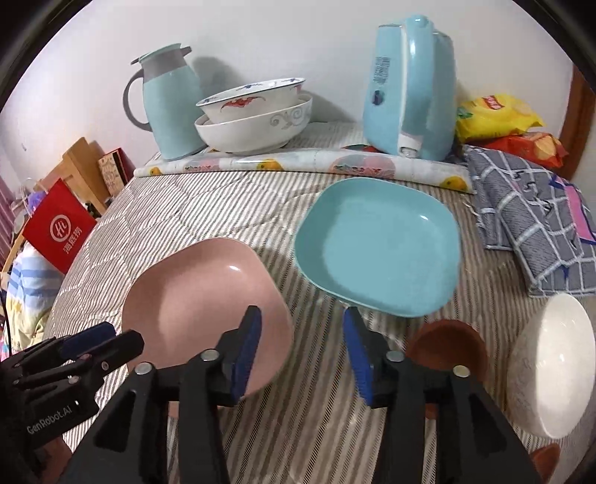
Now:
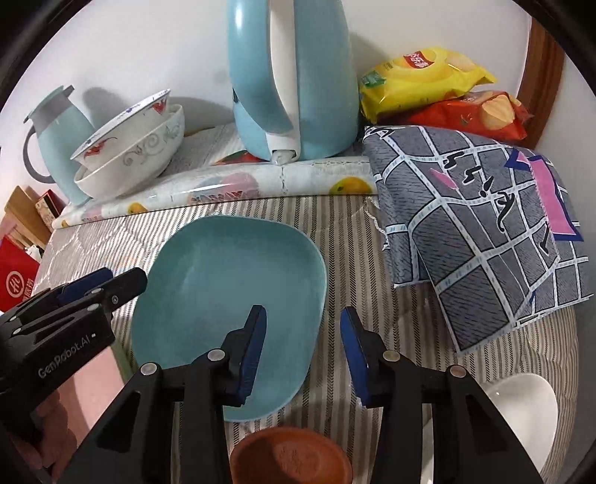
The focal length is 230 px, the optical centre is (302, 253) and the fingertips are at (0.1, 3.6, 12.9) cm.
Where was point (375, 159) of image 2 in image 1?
[475, 166]
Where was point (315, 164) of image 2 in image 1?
[433, 163]
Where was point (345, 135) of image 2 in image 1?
[444, 150]
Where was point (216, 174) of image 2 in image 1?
[358, 152]
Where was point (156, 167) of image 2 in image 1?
[286, 138]
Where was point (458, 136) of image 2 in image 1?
[521, 161]
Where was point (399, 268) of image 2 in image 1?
[491, 235]
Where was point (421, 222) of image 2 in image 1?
[508, 203]
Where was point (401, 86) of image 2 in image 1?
[483, 121]
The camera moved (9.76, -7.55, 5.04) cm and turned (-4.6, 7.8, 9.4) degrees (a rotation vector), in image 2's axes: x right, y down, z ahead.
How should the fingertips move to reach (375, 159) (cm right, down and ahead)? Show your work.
Match in image 1: (475, 166)
Lens distortion: too large to triangulate
Depth by eye ≈ 15.9 cm
Right of the camera ≈ 5.5 cm
Down from the camera ≈ -7.2 cm
From the fingertips = (right, down, depth) − fingertips = (5.5, -7.2, 15.9) − (0.1, 3.6, 12.9) = (5.4, -10.8, 3.0) cm
Would the fingertips close on that exact spot? no
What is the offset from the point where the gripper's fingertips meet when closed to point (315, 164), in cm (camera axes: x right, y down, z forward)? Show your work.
Match in image 1: (433, 163)
Lens distortion: too large to triangulate
Depth by eye ≈ 19.4 cm
Right of the camera ≈ 1.1 cm
Down from the camera ≈ -7.9 cm
From the fingertips = (right, down, depth) − fingertips = (1.1, -7.9, 19.4) − (0.1, 3.6, 12.9) = (1.0, -11.5, 6.5) cm
Would the fingertips close on that exact spot? no
